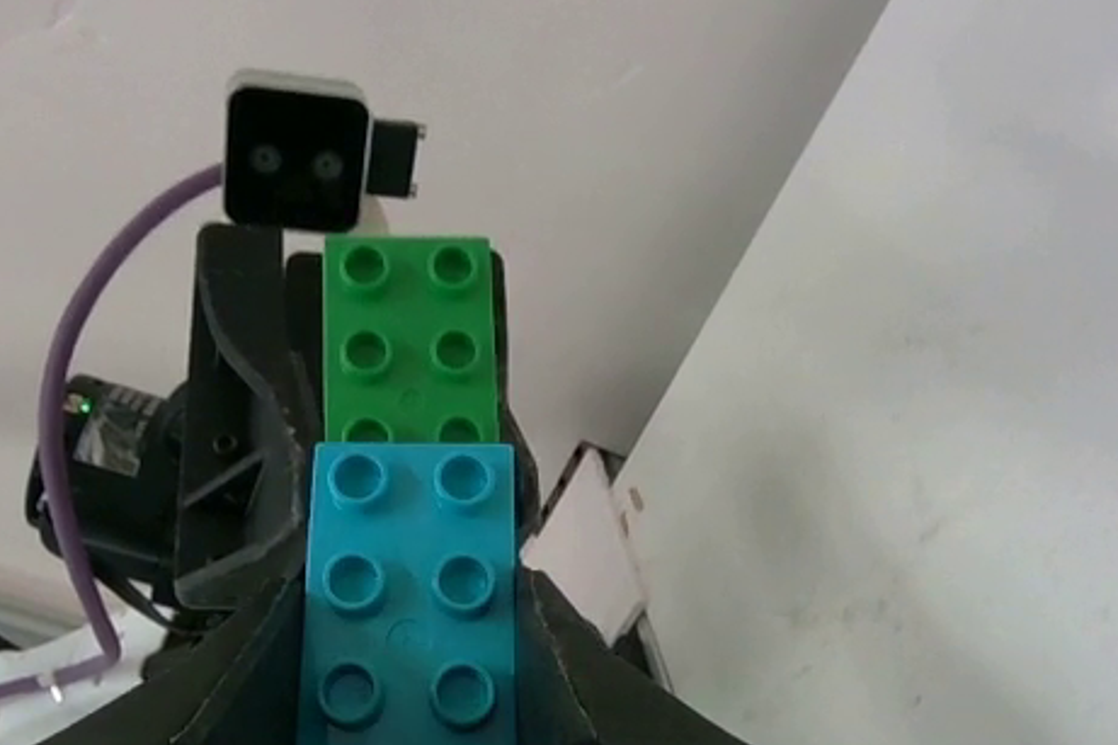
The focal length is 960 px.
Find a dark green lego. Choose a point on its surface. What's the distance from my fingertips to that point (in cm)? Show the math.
Where the fingertips would meet: pixel (412, 592), depth: about 14.9 cm
Dark green lego: pixel (406, 302), depth: about 16.4 cm
Ahead = object depth - fingertip depth = 16.4 - 14.9 = 1.5 cm
Right of the fingertips: about -0.2 cm
Down from the fingertips: about -4.8 cm
Straight-line distance = sqrt(ahead^2 + right^2 + down^2) = sqrt(1.5^2 + (-0.2)^2 + (-4.8)^2) = 5.0 cm
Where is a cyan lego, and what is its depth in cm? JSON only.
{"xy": [406, 717], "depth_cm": 13.2}
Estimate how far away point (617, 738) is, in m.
0.08
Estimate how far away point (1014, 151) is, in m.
0.39
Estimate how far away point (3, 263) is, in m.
0.67
